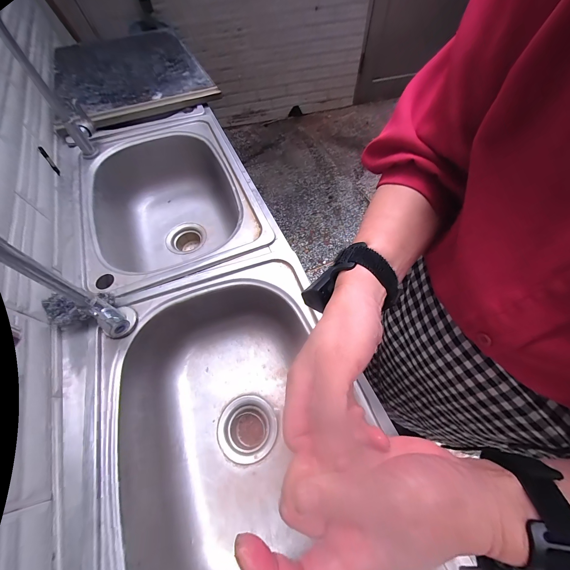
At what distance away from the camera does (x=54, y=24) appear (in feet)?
3.568

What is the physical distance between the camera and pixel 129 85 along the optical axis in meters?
0.773

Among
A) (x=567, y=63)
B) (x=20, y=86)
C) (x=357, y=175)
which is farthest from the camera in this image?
(x=357, y=175)

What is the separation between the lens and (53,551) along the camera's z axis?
28.0 centimetres

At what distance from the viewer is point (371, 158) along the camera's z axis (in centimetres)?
28.1

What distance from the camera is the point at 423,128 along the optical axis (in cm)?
25.7

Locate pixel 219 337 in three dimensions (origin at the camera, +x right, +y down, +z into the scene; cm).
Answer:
(-13.5, 10.8, 52.7)

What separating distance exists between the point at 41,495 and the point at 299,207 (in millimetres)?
1512

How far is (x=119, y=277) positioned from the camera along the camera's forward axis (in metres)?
0.453

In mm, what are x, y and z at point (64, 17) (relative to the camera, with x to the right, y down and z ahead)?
(-1031, -1252, 1191)

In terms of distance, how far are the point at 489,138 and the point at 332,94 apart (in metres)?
2.153

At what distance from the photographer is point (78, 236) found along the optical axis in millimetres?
499

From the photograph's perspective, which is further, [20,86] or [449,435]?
[20,86]

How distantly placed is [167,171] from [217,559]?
0.834 m

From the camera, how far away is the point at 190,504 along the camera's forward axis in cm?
40.9

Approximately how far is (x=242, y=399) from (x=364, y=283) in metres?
0.386

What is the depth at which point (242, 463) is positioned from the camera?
0.441 meters

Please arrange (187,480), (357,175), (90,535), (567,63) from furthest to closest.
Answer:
1. (357,175)
2. (187,480)
3. (90,535)
4. (567,63)

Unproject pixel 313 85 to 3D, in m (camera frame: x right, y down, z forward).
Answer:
(0.210, -1.457, 1.862)

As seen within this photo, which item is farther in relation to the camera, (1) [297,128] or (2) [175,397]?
(1) [297,128]

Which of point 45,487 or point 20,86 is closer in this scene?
point 45,487

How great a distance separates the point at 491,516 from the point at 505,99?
0.256 metres

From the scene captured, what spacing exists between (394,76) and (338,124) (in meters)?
0.548
